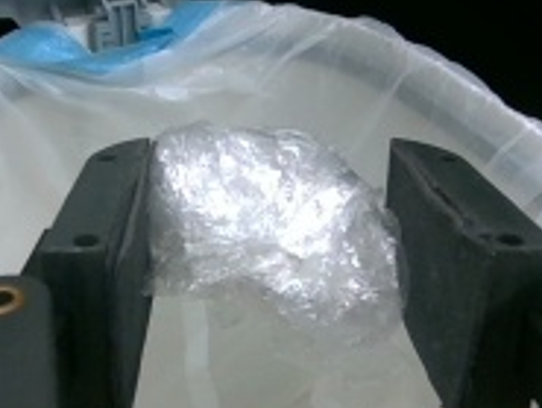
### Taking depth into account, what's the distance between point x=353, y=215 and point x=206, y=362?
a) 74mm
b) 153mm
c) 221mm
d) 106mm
c

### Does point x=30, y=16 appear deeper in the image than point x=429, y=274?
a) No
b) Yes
b

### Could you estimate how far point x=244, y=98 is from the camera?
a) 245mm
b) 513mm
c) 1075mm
a

